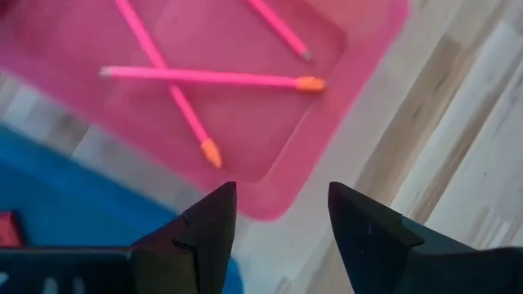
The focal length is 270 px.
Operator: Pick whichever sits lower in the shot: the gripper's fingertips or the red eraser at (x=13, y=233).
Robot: The red eraser at (x=13, y=233).
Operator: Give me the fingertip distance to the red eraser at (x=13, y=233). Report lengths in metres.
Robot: 0.226 metres.
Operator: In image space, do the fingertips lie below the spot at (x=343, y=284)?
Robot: No.
